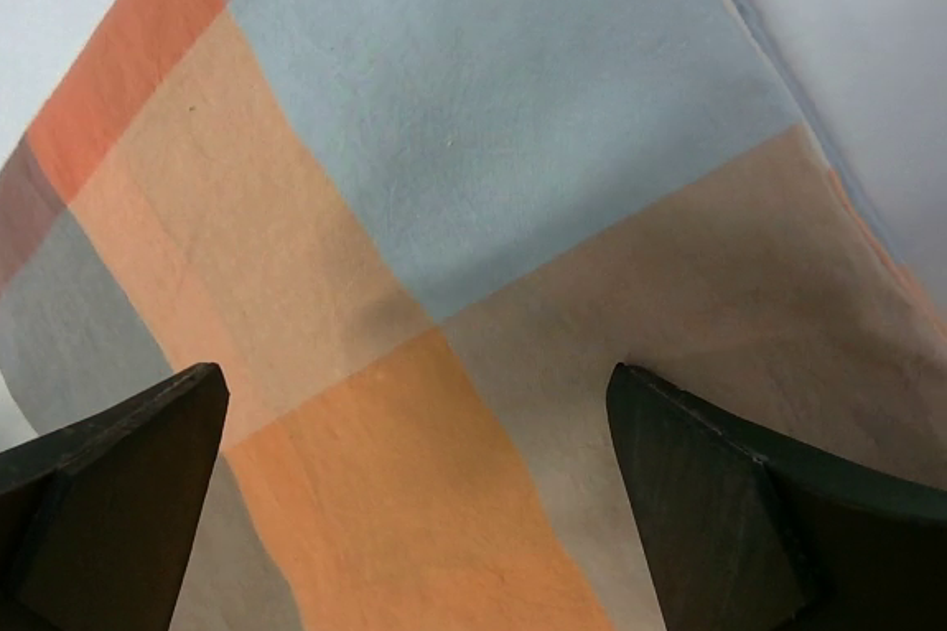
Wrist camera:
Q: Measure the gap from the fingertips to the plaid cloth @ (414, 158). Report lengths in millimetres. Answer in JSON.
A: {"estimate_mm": 54}
